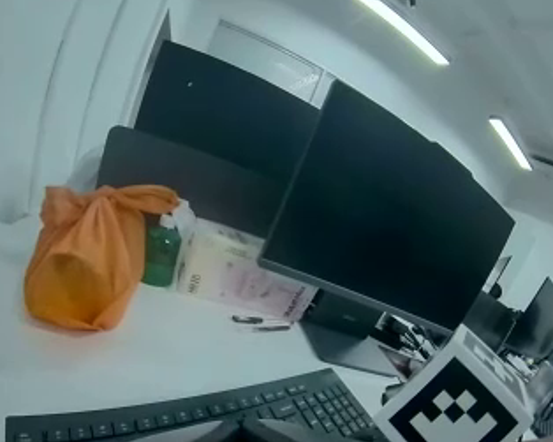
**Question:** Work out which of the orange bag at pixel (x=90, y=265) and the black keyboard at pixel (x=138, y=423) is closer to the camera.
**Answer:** Looking at the orange bag at pixel (x=90, y=265) and the black keyboard at pixel (x=138, y=423), the camera sits closer to the black keyboard.

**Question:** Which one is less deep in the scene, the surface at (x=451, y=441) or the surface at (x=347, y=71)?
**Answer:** Of the surface at (x=451, y=441) and the surface at (x=347, y=71), the one in front from the camera's view is the surface at (x=451, y=441).

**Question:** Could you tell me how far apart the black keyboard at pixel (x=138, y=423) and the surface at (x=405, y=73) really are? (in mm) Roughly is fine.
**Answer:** In the real scene, the black keyboard at pixel (x=138, y=423) and the surface at (x=405, y=73) are separated by 3973 mm, point to point.

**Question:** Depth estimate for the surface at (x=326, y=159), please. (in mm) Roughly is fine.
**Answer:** The surface at (x=326, y=159) sits 428 mm from the camera.

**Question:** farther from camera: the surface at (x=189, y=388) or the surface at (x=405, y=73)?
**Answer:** Of the surface at (x=189, y=388) and the surface at (x=405, y=73), the one with the larger depth is the surface at (x=405, y=73).

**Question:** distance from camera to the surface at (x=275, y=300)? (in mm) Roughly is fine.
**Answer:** The surface at (x=275, y=300) is at a depth of 519 mm.

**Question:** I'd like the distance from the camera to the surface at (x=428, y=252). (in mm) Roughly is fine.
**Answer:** The distance between the lens and the surface at (x=428, y=252) is 505 mm.

